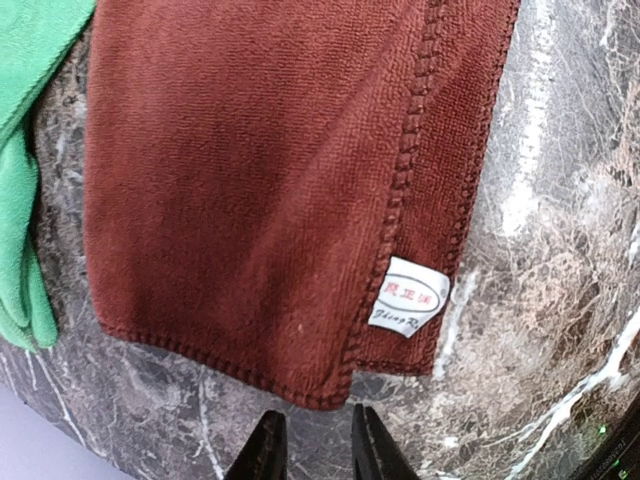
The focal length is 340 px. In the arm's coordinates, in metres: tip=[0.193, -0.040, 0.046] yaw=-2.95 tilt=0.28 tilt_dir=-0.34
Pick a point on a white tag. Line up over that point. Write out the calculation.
White tag: pixel (414, 292)
Where the gripper would land: (328, 396)
Error right in the image ≈ 0.025 m
Error up in the image ≈ 0.033 m
Image right, in the arm's axes = (cos(yaw), sin(yaw)) = (cos(-2.95), sin(-2.95)) = (-0.982, -0.190)
Image up, in the arm's axes = (-sin(yaw), cos(yaw)) = (0.190, -0.982)
Move = error right * image right + error up * image up = 0.025 * (-0.982, -0.190) + 0.033 * (0.190, -0.982) = (-0.018, -0.037) m
Goal = tip + move = (0.193, -0.040) + (-0.018, -0.037) = (0.175, -0.077) m
Length of the move = sqrt((-0.018)^2 + (-0.037)^2) = 0.041 m
Lined up already (within 0.02 m)? 0.041 >= 0.02, so no
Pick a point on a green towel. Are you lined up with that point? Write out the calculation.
Green towel: pixel (58, 17)
Where the gripper would land: (328, 396)
Error right in the image ≈ -0.129 m
Error up in the image ≈ 0.153 m
Image right, in the arm's axes = (cos(yaw), sin(yaw)) = (cos(-2.95), sin(-2.95)) = (-0.982, -0.190)
Image up, in the arm's axes = (-sin(yaw), cos(yaw)) = (0.190, -0.982)
Move = error right * image right + error up * image up = -0.129 * (-0.982, -0.190) + 0.153 * (0.190, -0.982) = (0.156, -0.126) m
Goal = tip + move = (0.193, -0.040) + (0.156, -0.126) = (0.349, -0.166) m
Length of the move = sqrt(0.156^2 + (-0.126)^2) = 0.201 m
Lined up (within 0.02 m)? 0.201 >= 0.02, so no
